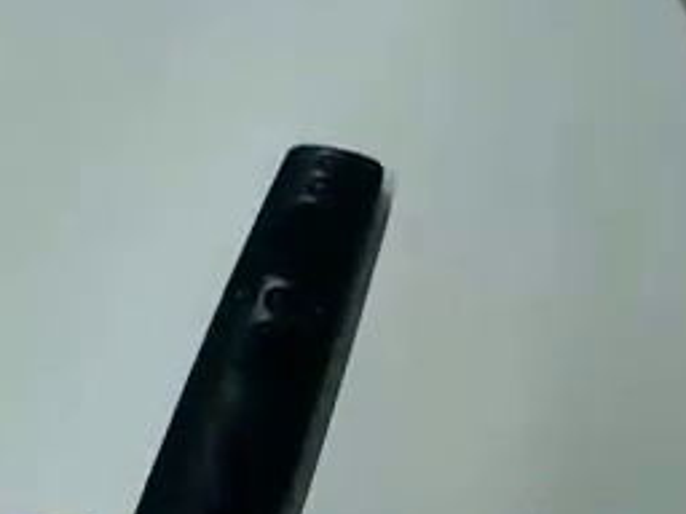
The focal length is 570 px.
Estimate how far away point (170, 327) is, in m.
0.184
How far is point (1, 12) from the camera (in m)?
0.309
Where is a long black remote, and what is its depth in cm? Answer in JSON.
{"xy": [215, 501], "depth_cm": 13.7}
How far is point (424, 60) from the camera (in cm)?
26.2
